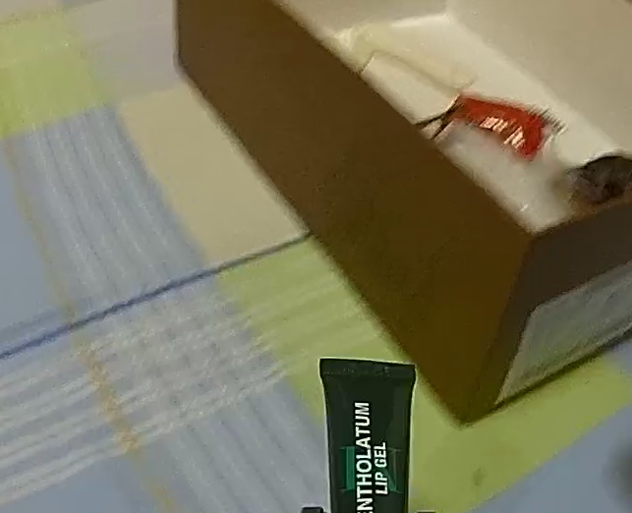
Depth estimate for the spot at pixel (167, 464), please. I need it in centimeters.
That's 29.4 centimeters.
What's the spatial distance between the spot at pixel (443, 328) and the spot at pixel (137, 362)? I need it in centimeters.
roughly 14.1 centimeters
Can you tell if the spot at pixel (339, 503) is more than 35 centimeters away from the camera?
Nope.
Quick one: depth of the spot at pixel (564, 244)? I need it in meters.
Roughly 0.250 meters.
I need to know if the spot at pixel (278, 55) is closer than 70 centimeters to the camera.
Yep.
